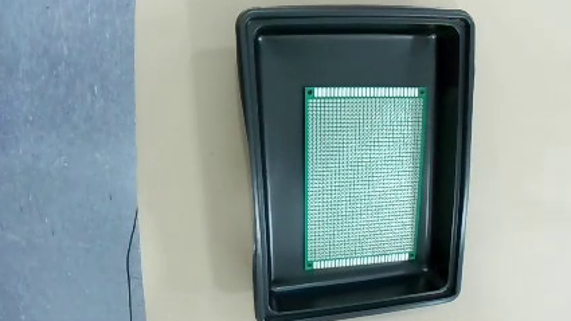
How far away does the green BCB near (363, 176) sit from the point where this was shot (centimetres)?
Close to 30.7 centimetres.
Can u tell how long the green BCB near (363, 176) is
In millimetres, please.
My estimate is 119 millimetres.
